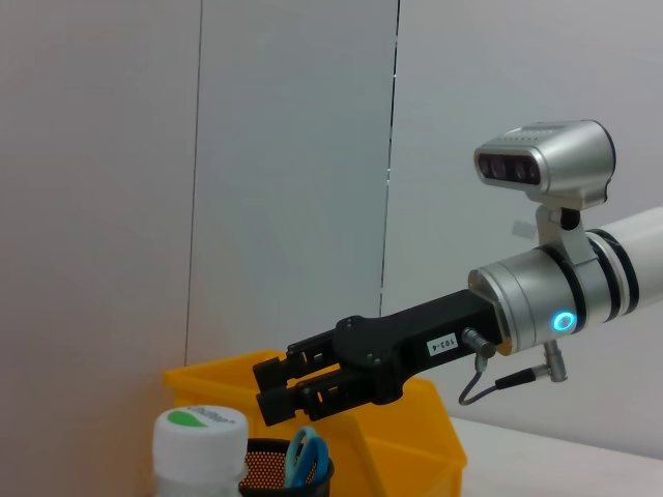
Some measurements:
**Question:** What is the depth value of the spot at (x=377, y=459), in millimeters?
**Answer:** About 559 millimeters.

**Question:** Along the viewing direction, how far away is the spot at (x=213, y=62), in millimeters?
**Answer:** Its depth is about 600 millimeters.

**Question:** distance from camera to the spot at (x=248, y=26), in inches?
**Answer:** I'd say 25.2 inches.

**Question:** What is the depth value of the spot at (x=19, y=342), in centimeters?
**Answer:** Estimated at 44.7 centimeters.

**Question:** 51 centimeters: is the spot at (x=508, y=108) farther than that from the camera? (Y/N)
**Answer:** Y.

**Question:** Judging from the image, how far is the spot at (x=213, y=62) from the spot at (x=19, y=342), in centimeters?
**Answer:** Roughly 30.7 centimeters in a straight line.

